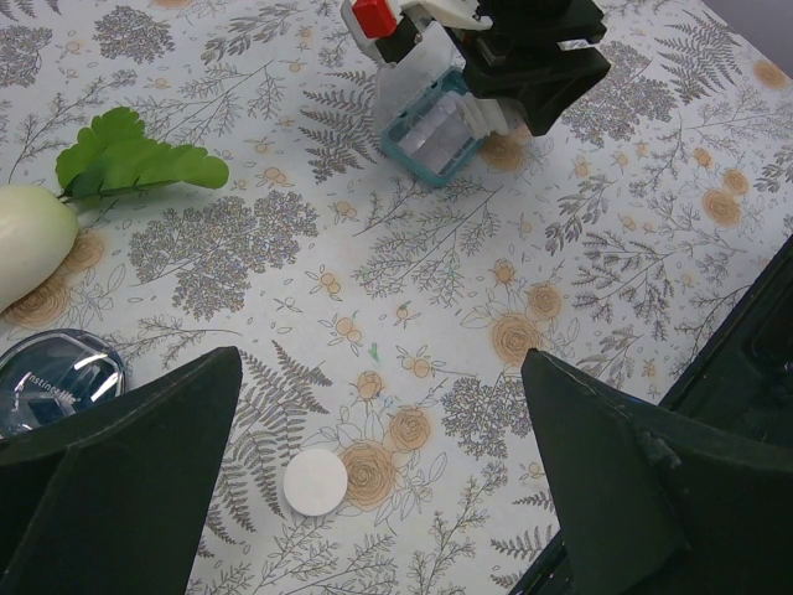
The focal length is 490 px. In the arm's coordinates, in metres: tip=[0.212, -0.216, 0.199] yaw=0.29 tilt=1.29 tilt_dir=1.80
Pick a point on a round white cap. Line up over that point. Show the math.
Round white cap: at (315, 480)
Going straight down, the gripper lands at: (326, 438)
Offset right in the image ≈ -0.005 m
Offset up in the image ≈ -0.026 m
Image right, in the arm's axes = (cos(yaw), sin(yaw)) = (cos(0.29), sin(0.29)) = (0.958, 0.286)
Image up, in the arm's axes = (-sin(yaw), cos(yaw)) = (-0.286, 0.958)
Move = offset right · image right + offset up · image up = -0.005 · (0.958, 0.286) + (-0.026) · (-0.286, 0.958) = (0.003, -0.026) m
Target = tip + move = (0.212, -0.216) + (0.003, -0.026) = (0.215, -0.242) m
Distance to move = √(0.003² + (-0.026)²) = 0.026 m
Lined up before moving (within 0.02 m)? 0.026 ≥ 0.02, so no
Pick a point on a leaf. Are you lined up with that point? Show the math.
Leaf: at (119, 124)
Going straight down, the gripper lands at: (326, 438)
Offset right in the image ≈ -0.164 m
Offset up in the image ≈ 0.213 m
Image right, in the arm's axes = (cos(yaw), sin(yaw)) = (cos(0.29), sin(0.29)) = (0.958, 0.286)
Image up, in the arm's axes = (-sin(yaw), cos(yaw)) = (-0.286, 0.958)
Move = offset right · image right + offset up · image up = -0.164 · (0.958, 0.286) + 0.213 · (-0.286, 0.958) = (-0.218, 0.157) m
Target = tip + move = (0.212, -0.216) + (-0.218, 0.157) = (-0.006, -0.059) m
Distance to move = √((-0.218)² + 0.157²) = 0.269 m
Lined up (within 0.02 m)? 0.269 ≥ 0.02, so no
